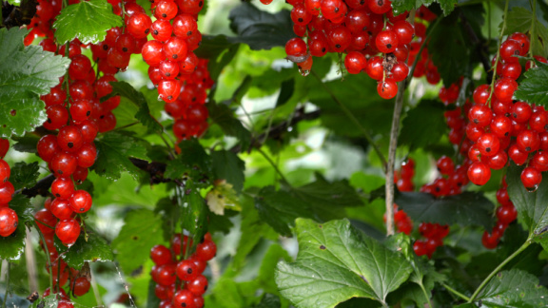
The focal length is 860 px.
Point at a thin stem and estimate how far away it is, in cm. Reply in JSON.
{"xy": [393, 161], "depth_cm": 40.3}
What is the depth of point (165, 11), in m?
0.31
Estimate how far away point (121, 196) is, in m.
0.55
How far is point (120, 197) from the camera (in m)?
0.55
